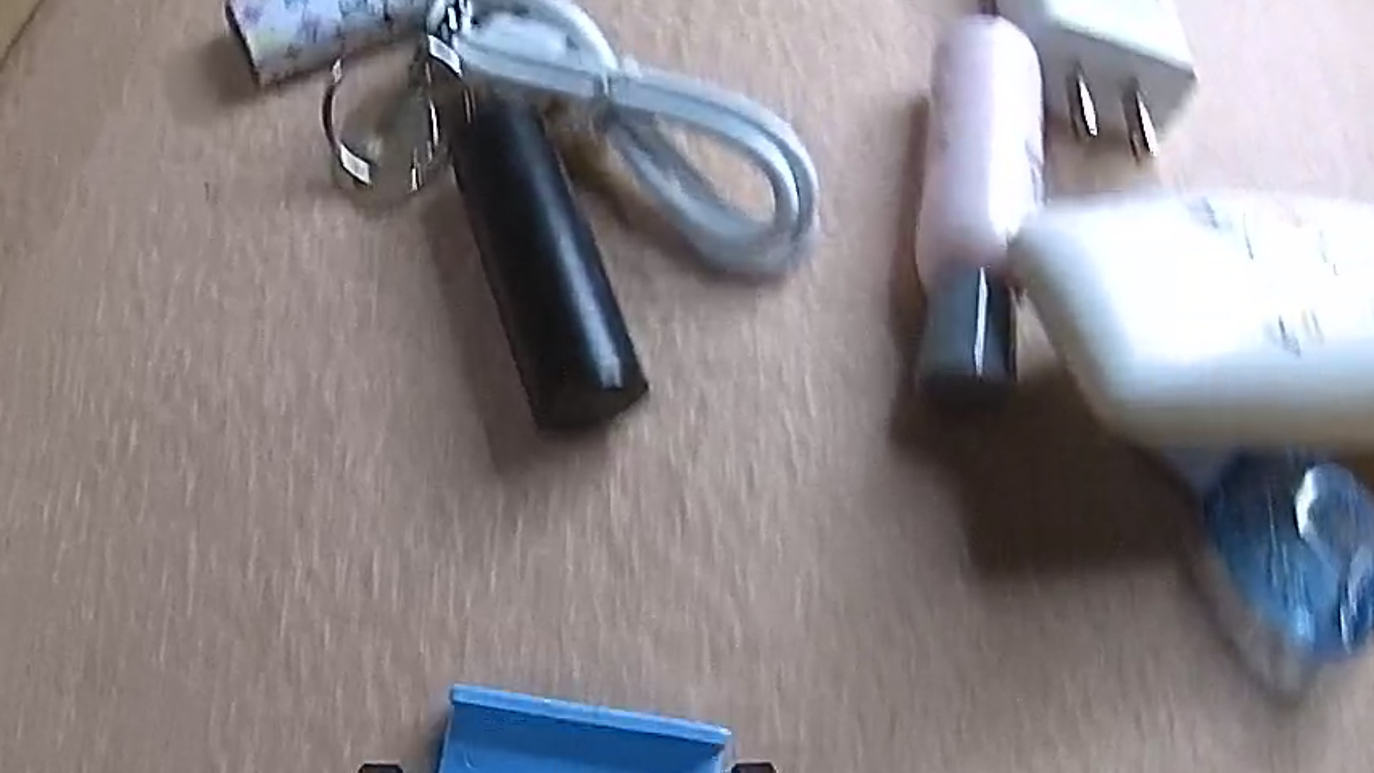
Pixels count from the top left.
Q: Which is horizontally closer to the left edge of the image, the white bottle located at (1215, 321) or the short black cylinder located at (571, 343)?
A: The short black cylinder.
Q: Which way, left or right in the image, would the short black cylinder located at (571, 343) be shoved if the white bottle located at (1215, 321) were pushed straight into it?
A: Left.
